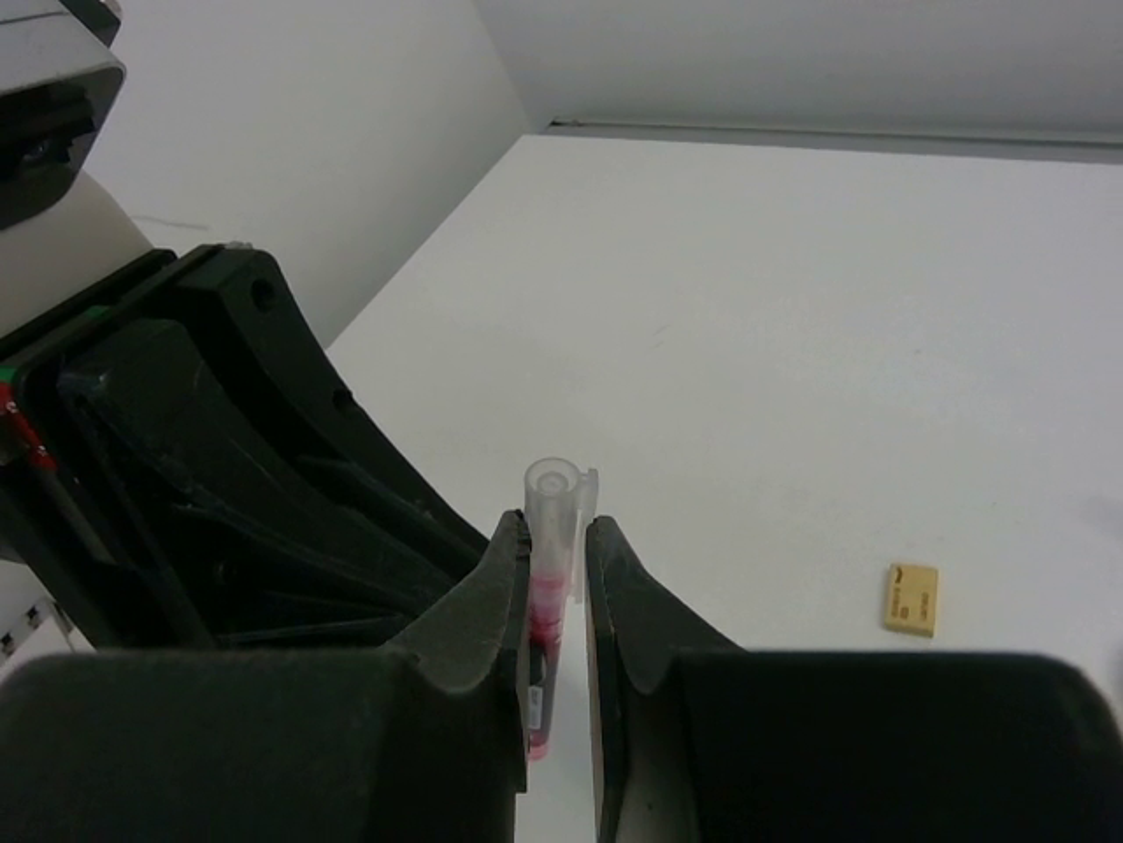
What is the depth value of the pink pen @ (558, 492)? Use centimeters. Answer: Approximately 13.7 centimeters
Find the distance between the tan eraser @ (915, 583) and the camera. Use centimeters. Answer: Approximately 33.9 centimeters
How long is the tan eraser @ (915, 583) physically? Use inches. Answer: Approximately 1.3 inches
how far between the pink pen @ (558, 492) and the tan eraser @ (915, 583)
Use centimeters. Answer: Approximately 27.3 centimeters
